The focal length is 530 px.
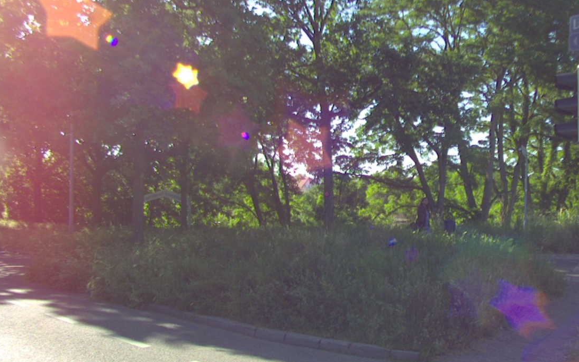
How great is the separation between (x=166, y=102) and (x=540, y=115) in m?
27.4

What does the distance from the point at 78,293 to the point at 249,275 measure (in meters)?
4.09

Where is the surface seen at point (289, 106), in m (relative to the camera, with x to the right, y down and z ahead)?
(0.03, -2.66, 19.58)

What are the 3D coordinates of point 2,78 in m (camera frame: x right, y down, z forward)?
(-6.16, -2.15, 12.23)

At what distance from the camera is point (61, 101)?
38.6 ft

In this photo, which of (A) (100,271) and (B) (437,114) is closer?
(A) (100,271)

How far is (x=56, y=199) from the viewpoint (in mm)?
41349

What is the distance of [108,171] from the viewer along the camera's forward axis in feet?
108

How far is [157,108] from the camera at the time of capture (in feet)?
35.2

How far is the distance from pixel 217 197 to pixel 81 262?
23.0 m

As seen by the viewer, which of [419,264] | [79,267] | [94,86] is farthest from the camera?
[94,86]

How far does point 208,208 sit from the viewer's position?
38935 mm

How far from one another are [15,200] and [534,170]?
40062mm

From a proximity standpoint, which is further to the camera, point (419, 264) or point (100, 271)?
point (100, 271)

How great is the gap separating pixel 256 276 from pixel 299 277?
67cm

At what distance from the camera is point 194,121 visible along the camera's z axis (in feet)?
39.1

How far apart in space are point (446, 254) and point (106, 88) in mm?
8764

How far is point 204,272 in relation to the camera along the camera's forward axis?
8.61 metres

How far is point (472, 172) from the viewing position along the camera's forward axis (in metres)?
30.1

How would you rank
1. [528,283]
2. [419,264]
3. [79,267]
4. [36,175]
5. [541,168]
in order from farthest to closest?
[36,175], [541,168], [79,267], [528,283], [419,264]

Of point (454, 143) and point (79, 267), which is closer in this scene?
point (79, 267)

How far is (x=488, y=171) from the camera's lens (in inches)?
1126

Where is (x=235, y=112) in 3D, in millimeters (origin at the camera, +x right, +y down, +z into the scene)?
(-1141, -1428, 11708)
